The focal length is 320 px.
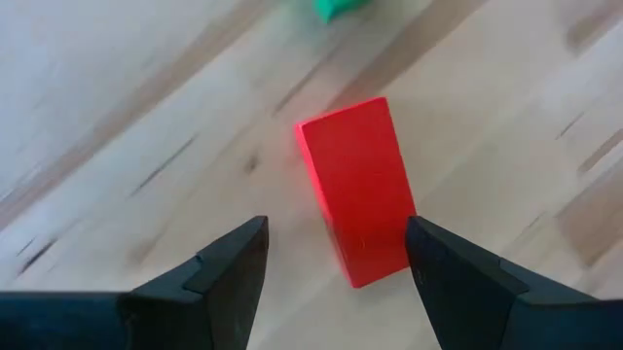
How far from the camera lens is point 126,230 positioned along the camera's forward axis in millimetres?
102

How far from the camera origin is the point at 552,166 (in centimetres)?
13.2

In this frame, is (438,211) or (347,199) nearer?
(347,199)

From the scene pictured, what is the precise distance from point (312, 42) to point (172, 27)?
0.142ft

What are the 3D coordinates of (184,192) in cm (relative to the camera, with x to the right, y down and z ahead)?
(-4.2, 0.5, 10.4)

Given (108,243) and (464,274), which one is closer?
(464,274)

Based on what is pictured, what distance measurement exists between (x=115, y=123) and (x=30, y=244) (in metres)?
0.046

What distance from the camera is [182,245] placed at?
0.106 metres

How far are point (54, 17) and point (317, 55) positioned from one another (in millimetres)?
76

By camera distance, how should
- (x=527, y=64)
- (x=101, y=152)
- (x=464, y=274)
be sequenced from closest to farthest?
1. (x=464, y=274)
2. (x=101, y=152)
3. (x=527, y=64)

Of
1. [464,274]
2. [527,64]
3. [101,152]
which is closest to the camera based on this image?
[464,274]

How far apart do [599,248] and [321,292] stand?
133mm

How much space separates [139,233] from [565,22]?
175 millimetres

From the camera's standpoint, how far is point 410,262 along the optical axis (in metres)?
0.103

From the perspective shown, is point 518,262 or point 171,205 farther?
point 518,262

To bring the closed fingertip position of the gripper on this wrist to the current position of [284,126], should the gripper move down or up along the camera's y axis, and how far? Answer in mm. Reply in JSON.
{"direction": "up", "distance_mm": 36}

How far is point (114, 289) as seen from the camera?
0.104 meters

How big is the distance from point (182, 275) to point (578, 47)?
0.163 meters

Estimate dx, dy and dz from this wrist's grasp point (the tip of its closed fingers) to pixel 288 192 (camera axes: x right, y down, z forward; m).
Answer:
(-0.019, -0.014, 0.001)

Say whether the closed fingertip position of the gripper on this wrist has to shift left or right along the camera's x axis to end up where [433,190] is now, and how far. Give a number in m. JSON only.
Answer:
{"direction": "right", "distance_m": 0.036}

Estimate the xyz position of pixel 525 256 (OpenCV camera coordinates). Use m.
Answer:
(0.093, 0.034, 0.137)

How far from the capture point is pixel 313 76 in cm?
10.5

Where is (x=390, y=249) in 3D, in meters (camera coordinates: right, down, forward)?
(0.026, 0.024, 0.105)

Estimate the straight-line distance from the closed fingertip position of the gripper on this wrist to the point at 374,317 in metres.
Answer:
0.043

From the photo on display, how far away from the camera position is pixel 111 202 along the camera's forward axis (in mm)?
99

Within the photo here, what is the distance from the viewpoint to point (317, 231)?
0.115 metres

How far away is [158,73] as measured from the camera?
0.314 feet
